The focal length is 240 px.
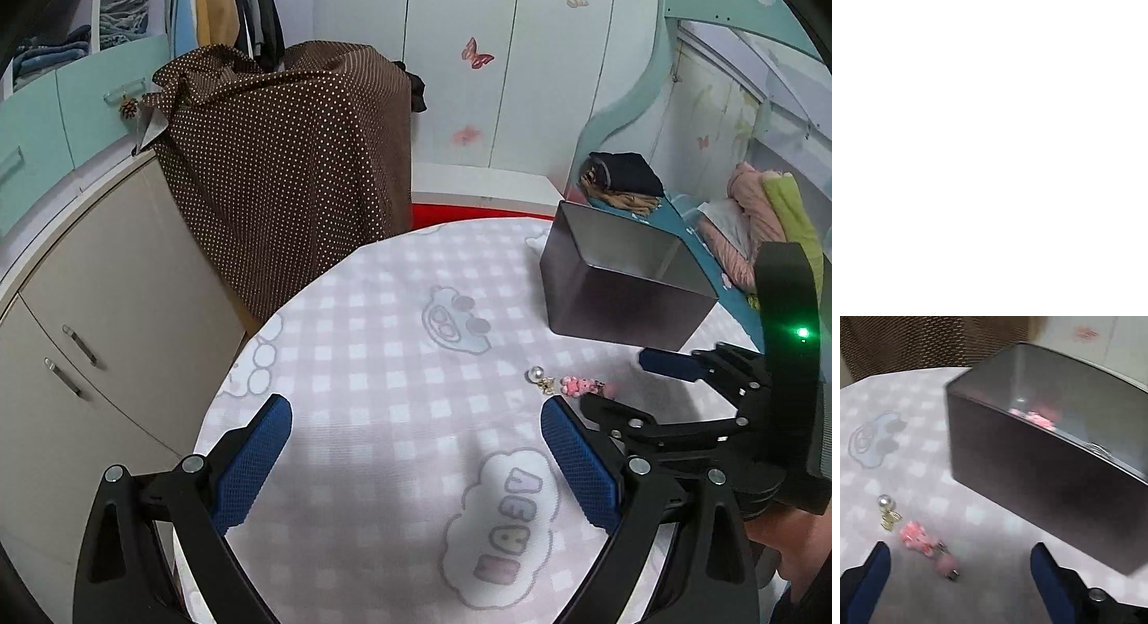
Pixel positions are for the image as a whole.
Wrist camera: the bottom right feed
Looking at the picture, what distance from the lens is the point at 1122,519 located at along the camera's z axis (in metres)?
0.10

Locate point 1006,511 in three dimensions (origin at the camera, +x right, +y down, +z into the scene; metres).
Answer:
(0.008, 0.026, 0.151)

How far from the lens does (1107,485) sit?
0.317ft

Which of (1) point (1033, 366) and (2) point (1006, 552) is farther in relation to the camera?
(1) point (1033, 366)

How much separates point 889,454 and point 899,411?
5.4cm

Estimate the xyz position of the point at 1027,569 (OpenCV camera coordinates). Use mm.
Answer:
(20, 55, 128)

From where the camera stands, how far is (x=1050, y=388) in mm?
181

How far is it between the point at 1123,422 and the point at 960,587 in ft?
0.52

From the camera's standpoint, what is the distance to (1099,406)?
6.61 inches

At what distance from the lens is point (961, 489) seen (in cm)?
15.9

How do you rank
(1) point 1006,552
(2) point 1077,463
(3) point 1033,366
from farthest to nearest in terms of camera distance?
(3) point 1033,366
(1) point 1006,552
(2) point 1077,463

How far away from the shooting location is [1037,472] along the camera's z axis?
0.12m

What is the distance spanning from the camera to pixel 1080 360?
0.503 feet

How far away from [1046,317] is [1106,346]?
1.058 feet

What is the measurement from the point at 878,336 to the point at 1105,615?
769 mm

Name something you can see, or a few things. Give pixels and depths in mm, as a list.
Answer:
- pink charm [920,535]: 129 mm

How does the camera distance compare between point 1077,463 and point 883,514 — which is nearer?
point 1077,463

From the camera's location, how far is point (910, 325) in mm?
509
